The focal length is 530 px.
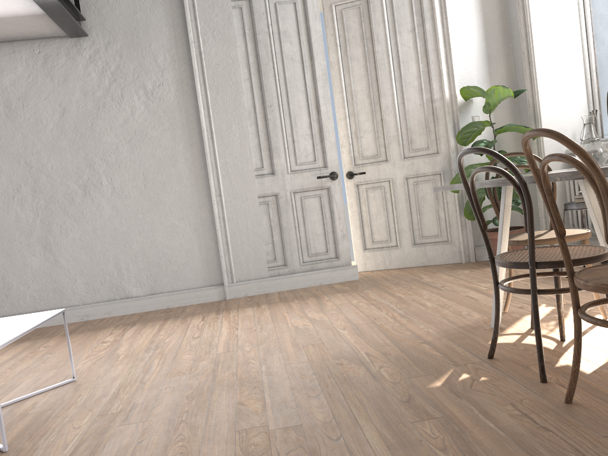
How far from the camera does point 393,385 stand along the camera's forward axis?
7.07ft

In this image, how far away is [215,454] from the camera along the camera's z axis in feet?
5.76

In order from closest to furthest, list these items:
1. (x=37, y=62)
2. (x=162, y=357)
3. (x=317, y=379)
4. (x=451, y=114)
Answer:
(x=317, y=379) < (x=162, y=357) < (x=37, y=62) < (x=451, y=114)

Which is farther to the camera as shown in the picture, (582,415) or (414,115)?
(414,115)

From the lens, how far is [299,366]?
2574 mm

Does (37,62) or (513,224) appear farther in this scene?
(513,224)

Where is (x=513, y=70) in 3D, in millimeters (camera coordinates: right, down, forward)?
(2000, -1544, 5030)

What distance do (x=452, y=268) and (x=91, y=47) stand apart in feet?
12.3

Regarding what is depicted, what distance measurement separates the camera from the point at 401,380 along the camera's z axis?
2199 millimetres

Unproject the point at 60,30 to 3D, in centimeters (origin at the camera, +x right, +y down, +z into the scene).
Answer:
(-203, -168, 438)

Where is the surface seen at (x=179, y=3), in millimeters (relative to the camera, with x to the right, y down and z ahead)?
(-1097, -2021, 4642)

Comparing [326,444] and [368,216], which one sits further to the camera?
[368,216]

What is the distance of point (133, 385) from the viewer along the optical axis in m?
2.62

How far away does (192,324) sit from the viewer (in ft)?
12.8

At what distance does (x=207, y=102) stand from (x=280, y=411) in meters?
3.32

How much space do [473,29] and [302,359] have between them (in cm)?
379

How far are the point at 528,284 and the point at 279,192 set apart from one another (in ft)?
7.39

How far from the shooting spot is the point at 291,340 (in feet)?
10.1

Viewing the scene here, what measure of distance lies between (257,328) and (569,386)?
209cm

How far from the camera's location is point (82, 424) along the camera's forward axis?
218 cm

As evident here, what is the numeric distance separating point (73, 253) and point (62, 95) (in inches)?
54.3

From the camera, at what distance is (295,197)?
192 inches

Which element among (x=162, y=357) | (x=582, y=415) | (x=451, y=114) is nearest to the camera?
(x=582, y=415)
